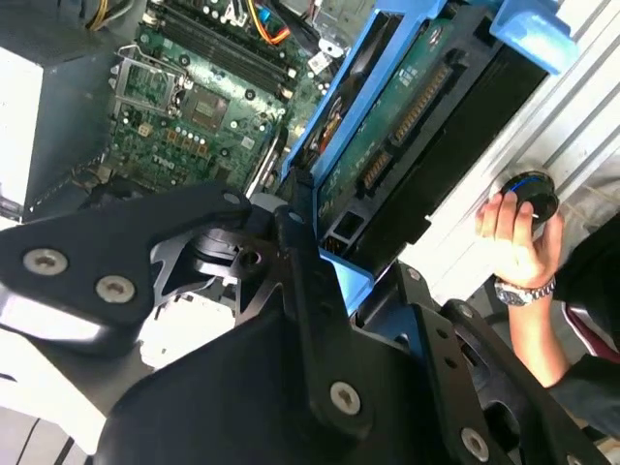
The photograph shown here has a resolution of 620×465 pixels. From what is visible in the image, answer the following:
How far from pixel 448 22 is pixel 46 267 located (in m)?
0.11

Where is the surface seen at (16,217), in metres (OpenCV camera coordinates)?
(-0.255, -0.012, 0.333)

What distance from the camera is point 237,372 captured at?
67 mm

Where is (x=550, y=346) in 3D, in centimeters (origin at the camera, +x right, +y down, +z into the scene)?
(39.5, 18.8, 61.9)

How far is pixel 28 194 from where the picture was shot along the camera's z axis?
33.2 cm

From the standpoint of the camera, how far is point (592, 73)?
41.0 cm

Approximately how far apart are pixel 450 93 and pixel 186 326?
0.62 m

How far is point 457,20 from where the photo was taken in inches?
4.06

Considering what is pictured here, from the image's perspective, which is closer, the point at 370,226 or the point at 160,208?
the point at 160,208

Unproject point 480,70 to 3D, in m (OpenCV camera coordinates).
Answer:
(0.045, -0.042, 0.101)

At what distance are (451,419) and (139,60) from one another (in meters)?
0.43

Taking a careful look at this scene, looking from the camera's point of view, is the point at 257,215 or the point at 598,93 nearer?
the point at 257,215

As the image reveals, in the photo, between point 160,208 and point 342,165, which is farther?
point 342,165

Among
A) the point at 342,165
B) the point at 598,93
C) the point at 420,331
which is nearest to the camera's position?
the point at 420,331

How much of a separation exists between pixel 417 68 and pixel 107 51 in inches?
13.78

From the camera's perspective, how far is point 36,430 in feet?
3.89

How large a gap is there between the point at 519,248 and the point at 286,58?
0.33m

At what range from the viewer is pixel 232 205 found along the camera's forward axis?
0.11m

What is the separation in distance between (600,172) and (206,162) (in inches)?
26.97

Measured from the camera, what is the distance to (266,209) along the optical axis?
12.4cm

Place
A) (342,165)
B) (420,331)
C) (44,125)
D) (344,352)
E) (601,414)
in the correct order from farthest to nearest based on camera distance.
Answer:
(601,414) → (44,125) → (342,165) → (420,331) → (344,352)

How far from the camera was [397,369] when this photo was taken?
83mm

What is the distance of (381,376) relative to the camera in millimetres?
79
